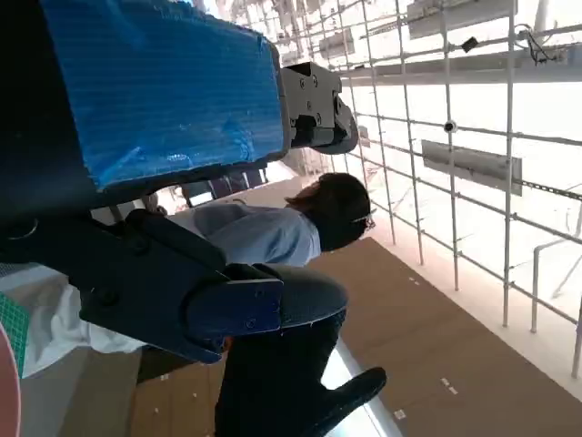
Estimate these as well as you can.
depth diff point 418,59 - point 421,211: -2.0 ft
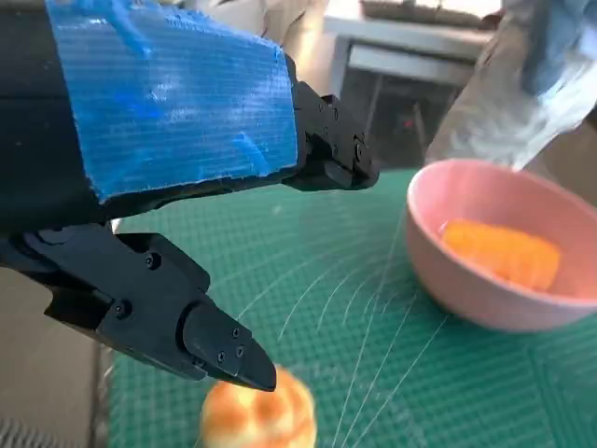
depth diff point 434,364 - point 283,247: -0.3 ft
